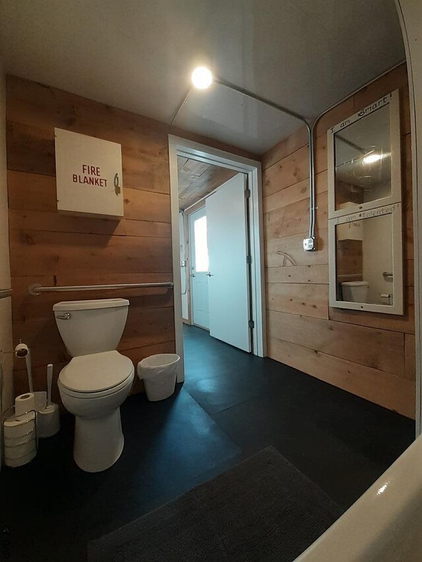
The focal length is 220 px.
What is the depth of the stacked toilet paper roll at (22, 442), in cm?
112.4
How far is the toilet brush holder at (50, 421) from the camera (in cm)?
132.8
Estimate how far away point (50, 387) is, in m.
1.37
